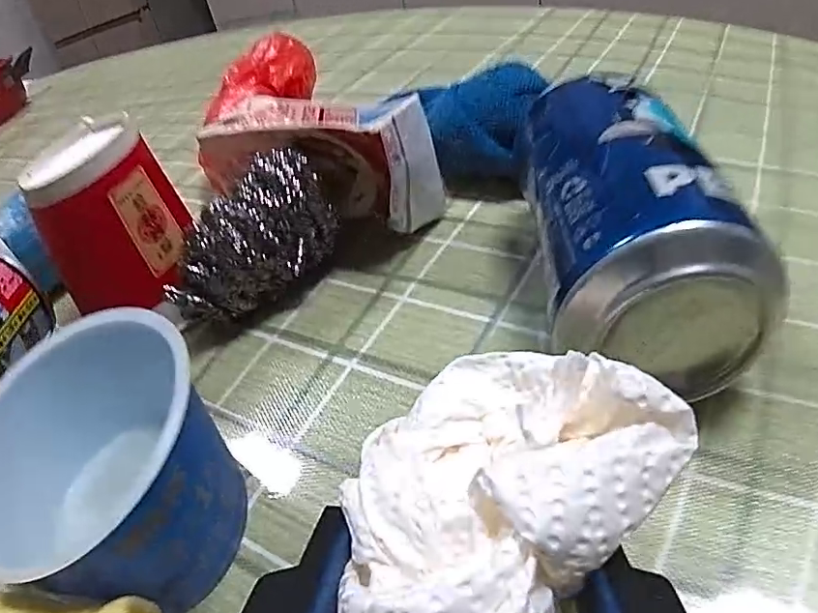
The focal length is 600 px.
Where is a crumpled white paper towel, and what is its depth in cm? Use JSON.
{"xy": [503, 497], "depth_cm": 9.4}
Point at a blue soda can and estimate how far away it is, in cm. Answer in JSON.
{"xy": [648, 236], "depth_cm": 12.0}
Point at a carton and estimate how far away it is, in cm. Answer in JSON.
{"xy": [358, 159], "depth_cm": 19.9}
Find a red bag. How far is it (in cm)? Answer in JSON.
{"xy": [266, 76], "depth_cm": 26.6}
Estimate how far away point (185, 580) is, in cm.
12.7
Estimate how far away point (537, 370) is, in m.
0.11
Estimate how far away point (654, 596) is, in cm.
8.4
